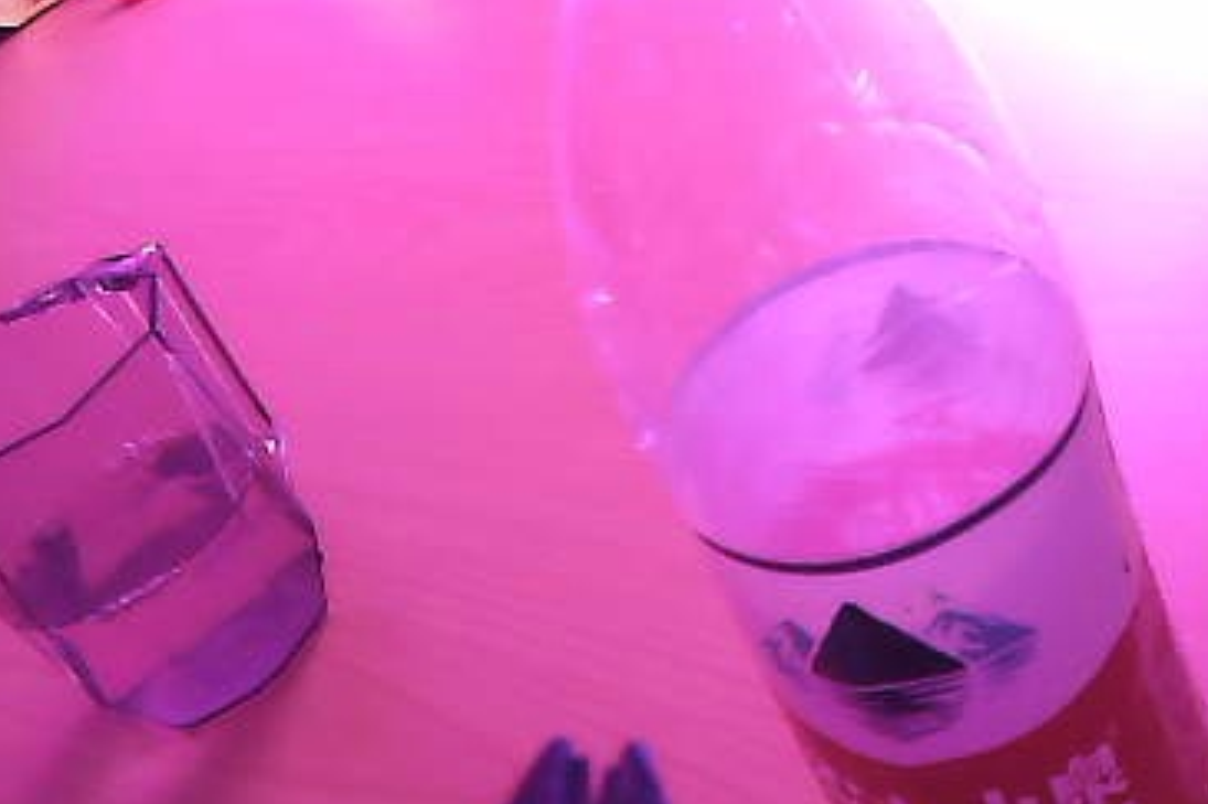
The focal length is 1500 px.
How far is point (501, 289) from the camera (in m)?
0.53
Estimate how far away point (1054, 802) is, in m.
0.21
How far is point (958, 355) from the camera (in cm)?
18.2
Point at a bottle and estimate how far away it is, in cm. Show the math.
Position in the image: (825, 292)
Endpoints: (657, 461), (1060, 269)
Apparent size = sqrt((1060 - 657)^2 + (461 - 269)^2) = 446 px
Physical size: about 5.8 cm
Distance = focal length * physical size / apparent size = 1500 * 5.8 / 446 = 19.5 cm
